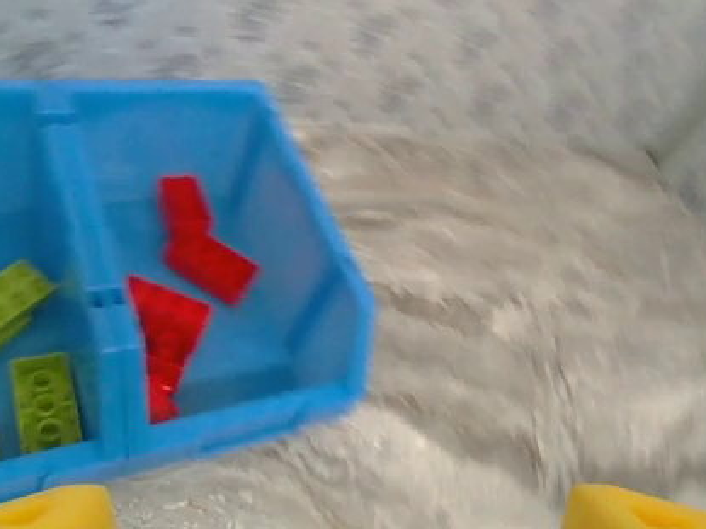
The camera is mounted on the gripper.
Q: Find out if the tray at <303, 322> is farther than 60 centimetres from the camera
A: no
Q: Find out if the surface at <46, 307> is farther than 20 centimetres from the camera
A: yes
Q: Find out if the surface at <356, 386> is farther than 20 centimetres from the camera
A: yes
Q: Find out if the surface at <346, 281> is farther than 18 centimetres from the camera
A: yes
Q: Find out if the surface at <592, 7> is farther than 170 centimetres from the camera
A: no
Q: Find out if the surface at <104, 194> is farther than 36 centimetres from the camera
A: yes
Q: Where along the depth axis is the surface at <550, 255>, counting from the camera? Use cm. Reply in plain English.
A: The depth is 67.9 centimetres.
